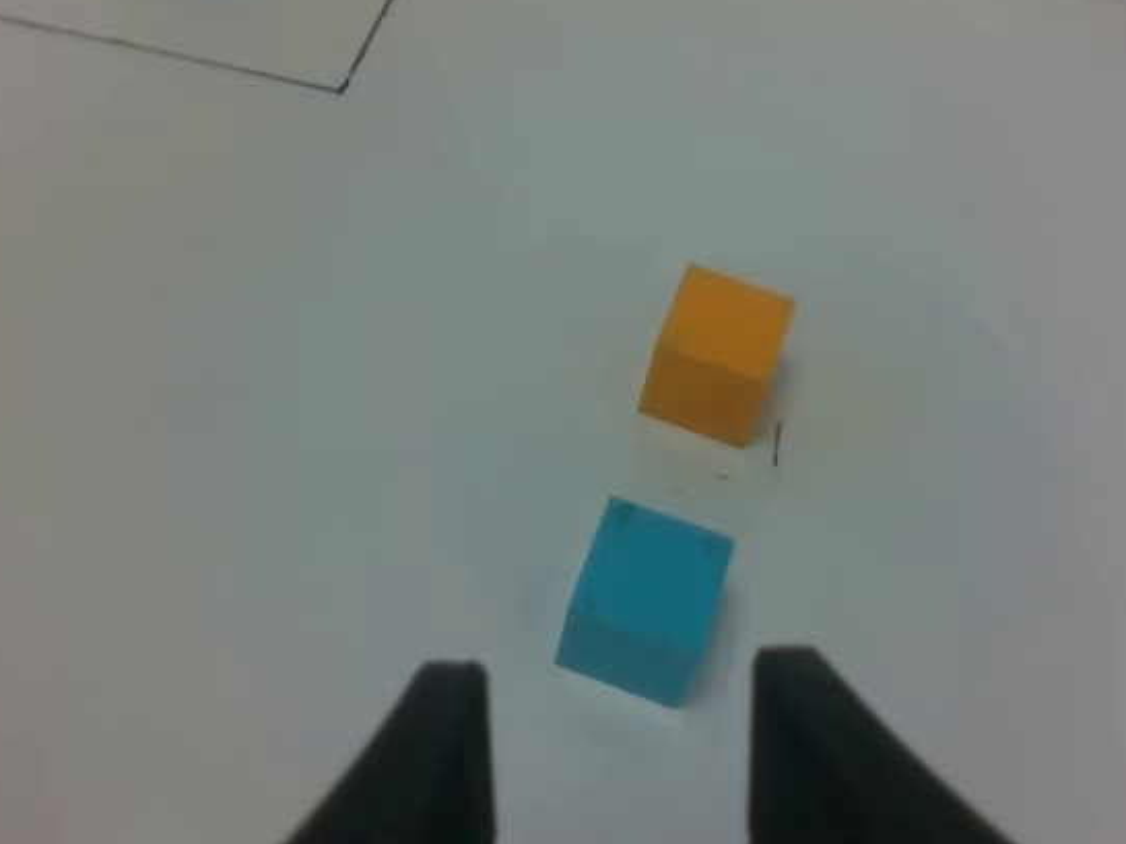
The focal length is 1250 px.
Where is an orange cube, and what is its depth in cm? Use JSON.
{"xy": [718, 351], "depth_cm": 41.9}
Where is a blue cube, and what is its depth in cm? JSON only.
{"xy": [646, 597], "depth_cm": 36.1}
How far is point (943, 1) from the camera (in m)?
0.634
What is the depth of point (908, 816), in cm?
8.6
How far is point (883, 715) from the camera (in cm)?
38.9
